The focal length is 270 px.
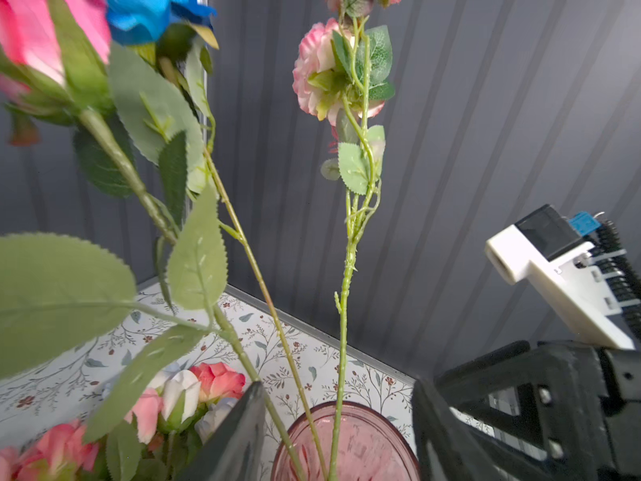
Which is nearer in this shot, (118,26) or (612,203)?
(118,26)

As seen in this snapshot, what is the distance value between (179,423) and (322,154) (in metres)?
0.428

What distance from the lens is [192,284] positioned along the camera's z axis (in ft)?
0.371

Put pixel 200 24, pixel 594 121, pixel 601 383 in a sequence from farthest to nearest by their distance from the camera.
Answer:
pixel 594 121
pixel 200 24
pixel 601 383

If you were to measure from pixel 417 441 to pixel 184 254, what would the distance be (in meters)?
0.103

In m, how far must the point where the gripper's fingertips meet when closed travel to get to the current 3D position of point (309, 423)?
0.121

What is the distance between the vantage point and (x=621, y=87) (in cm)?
30.7

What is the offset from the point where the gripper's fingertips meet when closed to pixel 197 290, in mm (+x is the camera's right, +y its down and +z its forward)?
(-56, -31, 22)

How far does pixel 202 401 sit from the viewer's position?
0.372 metres

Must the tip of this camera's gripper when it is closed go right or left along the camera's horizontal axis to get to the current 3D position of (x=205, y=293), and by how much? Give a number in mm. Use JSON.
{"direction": "left", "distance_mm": 54}

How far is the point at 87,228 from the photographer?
49.3 centimetres

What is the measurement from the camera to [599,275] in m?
0.155

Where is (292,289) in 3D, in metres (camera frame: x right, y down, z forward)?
(-0.063, 0.106, 0.632)

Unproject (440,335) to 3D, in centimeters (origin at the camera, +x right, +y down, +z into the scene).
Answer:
(23.4, 17.3, 50.9)

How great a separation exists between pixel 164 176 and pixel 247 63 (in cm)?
47.9

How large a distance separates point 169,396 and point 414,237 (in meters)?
0.421

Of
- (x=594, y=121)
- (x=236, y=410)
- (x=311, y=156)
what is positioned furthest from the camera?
(x=311, y=156)

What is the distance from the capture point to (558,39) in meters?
0.318

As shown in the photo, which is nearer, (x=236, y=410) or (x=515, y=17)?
(x=236, y=410)

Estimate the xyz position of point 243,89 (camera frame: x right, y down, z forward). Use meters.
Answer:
(-0.144, -0.270, 0.527)

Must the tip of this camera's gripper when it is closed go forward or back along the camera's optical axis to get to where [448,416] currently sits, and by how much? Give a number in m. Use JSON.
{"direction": "back", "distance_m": 0.022}

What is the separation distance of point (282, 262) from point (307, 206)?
0.146 m

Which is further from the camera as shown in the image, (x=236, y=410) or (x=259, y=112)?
(x=259, y=112)

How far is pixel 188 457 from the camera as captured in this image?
0.330 m

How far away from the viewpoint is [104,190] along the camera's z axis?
153 millimetres

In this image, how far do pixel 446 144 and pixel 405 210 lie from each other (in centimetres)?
11.6

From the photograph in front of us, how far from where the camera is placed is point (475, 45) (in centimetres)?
35.5
